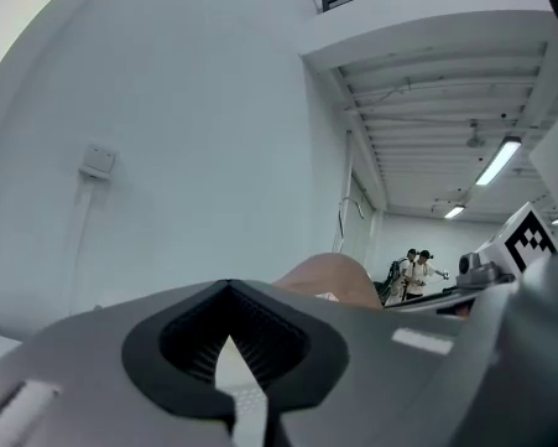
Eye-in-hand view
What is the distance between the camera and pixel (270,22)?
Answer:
28.8 in
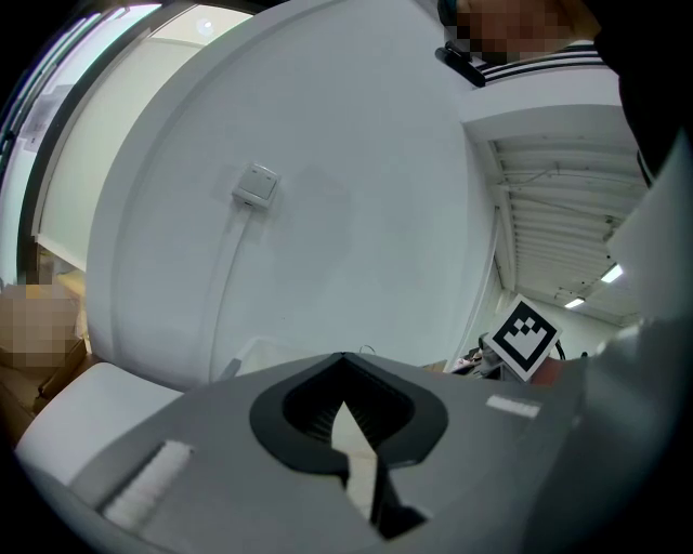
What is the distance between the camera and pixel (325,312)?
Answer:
19.2 in
